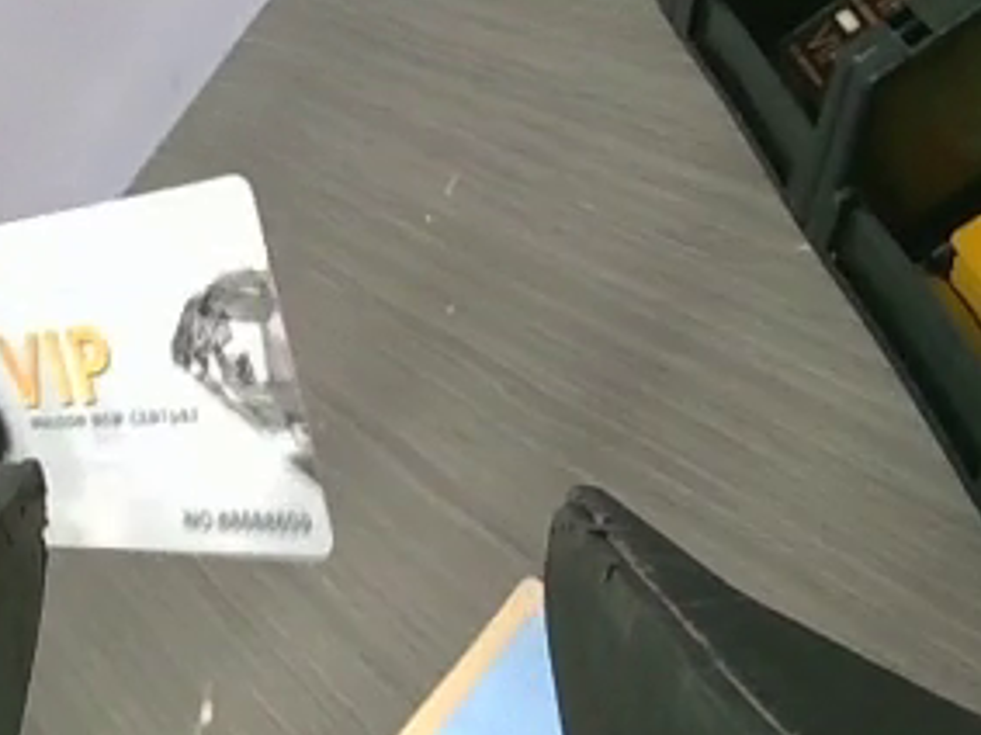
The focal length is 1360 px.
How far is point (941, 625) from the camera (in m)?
0.362
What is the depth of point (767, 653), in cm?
9.3
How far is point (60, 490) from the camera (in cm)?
21.7
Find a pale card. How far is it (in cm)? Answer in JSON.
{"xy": [119, 324], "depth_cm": 20.2}
